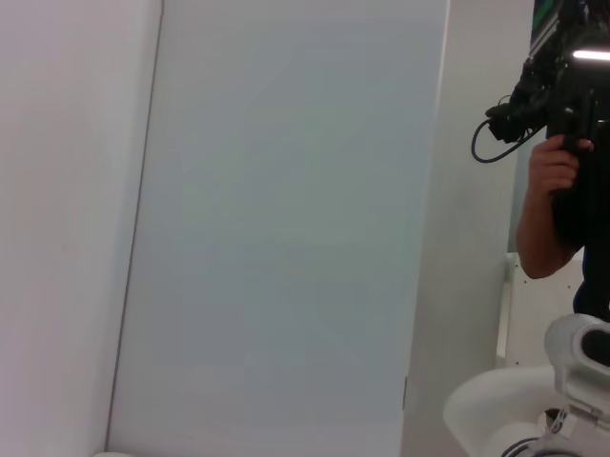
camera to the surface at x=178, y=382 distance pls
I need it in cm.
The depth is 80.3 centimeters.

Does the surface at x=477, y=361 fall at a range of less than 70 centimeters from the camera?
No.

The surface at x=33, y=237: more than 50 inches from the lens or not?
No.

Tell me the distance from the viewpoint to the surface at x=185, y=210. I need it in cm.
I'd say 82.0 centimeters.

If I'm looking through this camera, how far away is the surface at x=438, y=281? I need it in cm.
The depth is 163.2 centimeters.

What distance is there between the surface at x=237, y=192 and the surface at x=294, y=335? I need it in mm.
Roughly 212 millimeters in a straight line.

